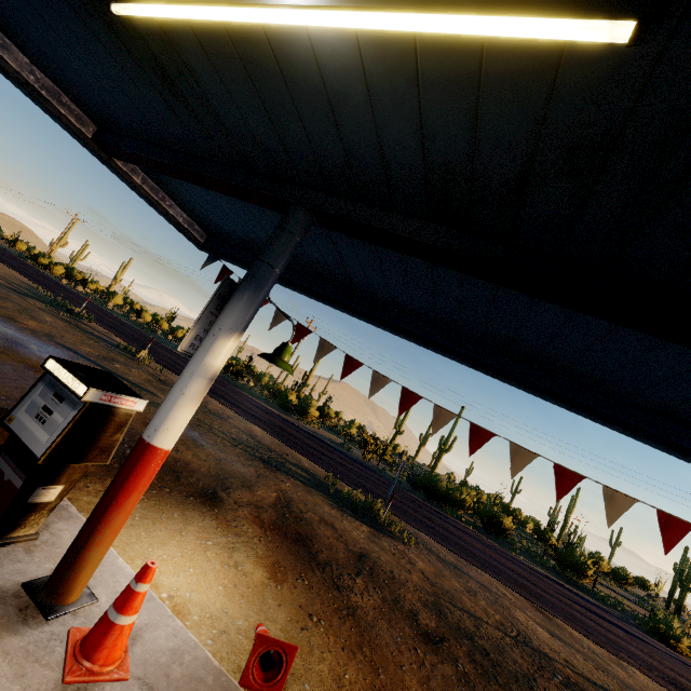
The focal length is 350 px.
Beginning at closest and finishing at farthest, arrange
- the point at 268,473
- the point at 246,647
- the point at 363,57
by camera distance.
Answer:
the point at 363,57, the point at 246,647, the point at 268,473

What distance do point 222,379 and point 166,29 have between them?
87.8 feet

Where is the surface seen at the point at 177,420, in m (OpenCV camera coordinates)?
(-1.45, 0.65, 2.97)

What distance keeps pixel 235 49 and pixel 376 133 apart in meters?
1.07

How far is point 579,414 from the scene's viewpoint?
433 centimetres

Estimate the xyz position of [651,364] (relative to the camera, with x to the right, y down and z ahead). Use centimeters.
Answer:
(275, 17, 310)

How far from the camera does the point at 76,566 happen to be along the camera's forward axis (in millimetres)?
2732

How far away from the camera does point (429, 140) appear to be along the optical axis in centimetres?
215

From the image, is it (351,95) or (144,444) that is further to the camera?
(144,444)

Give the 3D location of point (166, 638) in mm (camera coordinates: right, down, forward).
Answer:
(-1527, 2506, 2953)

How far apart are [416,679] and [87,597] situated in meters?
4.09

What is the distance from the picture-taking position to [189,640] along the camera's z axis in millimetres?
3053

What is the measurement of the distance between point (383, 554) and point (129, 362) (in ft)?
38.8

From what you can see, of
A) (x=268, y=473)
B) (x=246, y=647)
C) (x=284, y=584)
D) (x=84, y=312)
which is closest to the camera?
(x=246, y=647)

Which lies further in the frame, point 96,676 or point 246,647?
point 246,647

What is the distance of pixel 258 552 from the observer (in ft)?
17.3

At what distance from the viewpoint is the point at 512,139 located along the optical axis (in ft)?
6.12

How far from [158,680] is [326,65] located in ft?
14.4

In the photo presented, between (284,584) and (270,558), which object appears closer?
(284,584)

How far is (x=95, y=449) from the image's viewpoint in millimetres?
3195

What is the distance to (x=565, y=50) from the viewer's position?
141cm

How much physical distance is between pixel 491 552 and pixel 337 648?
44.0 ft

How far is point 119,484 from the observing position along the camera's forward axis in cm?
284
